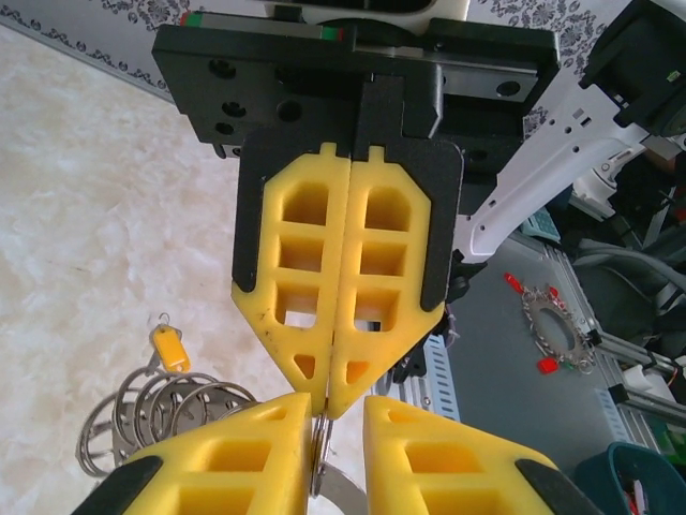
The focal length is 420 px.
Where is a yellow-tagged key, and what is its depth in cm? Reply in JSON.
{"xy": [165, 337], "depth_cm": 38.7}
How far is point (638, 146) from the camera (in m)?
0.352
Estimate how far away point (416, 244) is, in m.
0.099
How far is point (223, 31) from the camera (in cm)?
10.3
